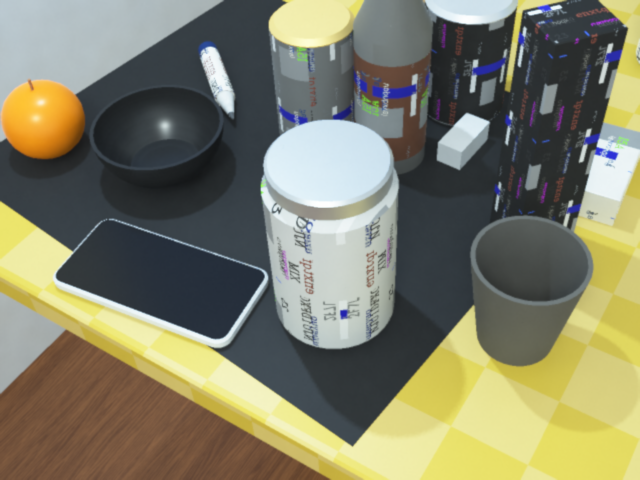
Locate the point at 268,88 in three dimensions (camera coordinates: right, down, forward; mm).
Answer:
(-48, -142, 764)

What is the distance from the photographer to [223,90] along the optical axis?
735 millimetres

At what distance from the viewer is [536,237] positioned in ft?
1.750

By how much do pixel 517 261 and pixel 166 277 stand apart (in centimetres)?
25.1

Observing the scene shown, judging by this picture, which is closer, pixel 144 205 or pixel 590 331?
pixel 590 331

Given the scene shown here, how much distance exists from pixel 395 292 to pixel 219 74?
0.949ft

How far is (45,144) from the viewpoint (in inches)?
26.53

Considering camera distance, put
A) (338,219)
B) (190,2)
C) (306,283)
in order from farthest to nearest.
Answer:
(190,2)
(306,283)
(338,219)

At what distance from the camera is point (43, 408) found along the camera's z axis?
1265 millimetres

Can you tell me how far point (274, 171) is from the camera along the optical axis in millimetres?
477

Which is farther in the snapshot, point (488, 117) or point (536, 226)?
point (488, 117)

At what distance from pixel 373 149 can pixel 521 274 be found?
5.80 inches

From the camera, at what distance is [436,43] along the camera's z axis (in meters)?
0.662

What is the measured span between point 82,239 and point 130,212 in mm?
44

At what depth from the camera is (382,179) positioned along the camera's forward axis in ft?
1.538

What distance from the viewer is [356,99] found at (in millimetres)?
644

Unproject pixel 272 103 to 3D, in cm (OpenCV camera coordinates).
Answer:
(-4.3, -12.5, 74.8)
